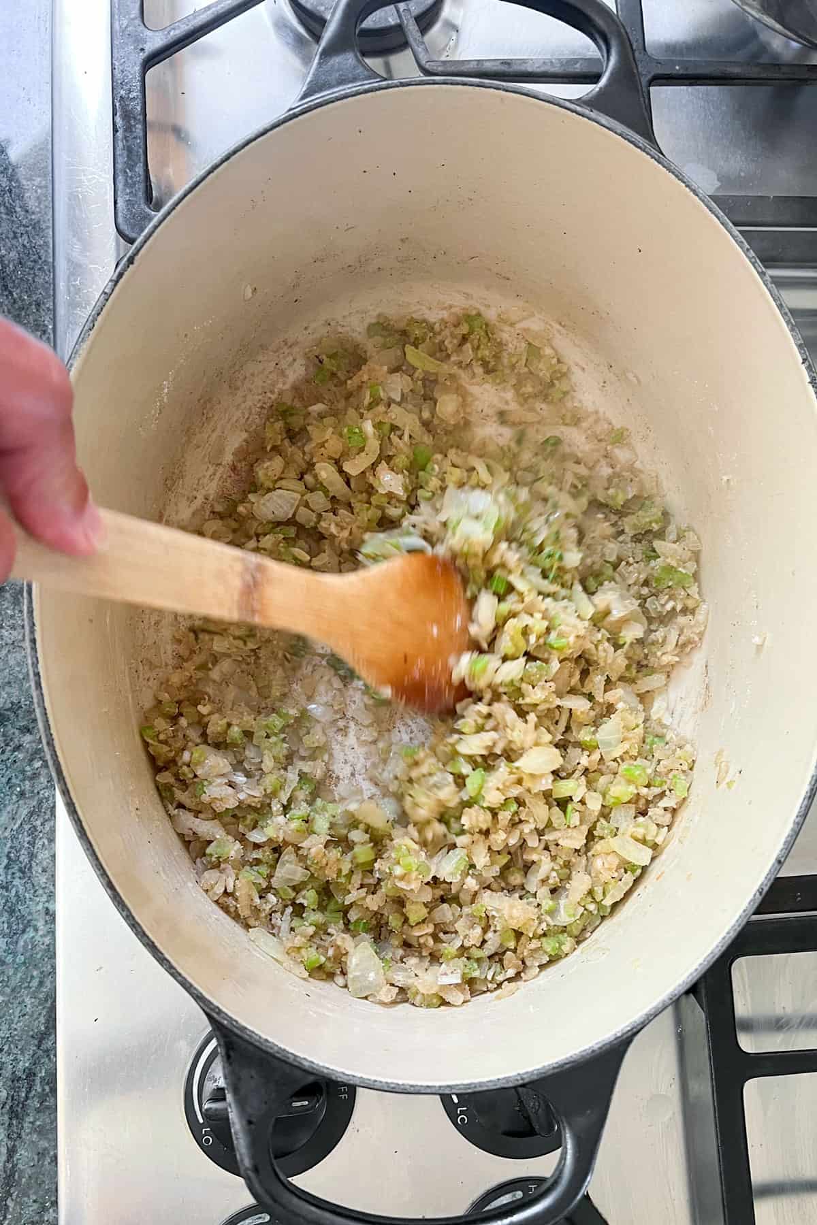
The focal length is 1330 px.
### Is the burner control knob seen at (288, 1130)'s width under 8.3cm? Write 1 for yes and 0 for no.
1

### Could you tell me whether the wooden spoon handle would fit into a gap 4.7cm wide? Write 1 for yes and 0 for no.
1

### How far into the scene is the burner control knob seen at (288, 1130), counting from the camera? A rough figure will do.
48cm

